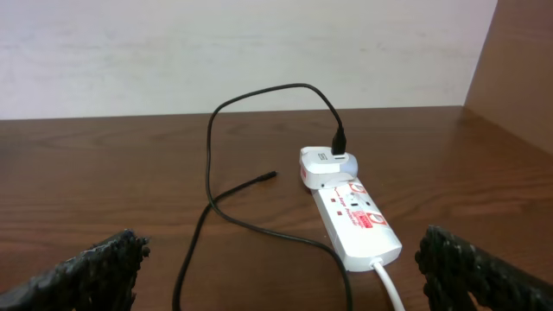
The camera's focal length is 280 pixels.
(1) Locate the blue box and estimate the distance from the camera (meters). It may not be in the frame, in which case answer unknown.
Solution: unknown
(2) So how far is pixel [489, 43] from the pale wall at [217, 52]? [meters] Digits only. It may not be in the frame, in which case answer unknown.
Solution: 0.547
